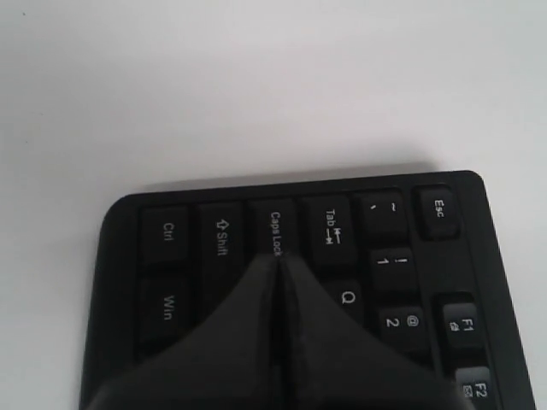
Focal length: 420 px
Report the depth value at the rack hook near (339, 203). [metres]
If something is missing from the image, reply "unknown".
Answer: unknown
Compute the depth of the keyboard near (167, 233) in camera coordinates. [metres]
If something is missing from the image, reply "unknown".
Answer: Around 0.142 m
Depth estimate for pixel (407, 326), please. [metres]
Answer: Around 0.132 m
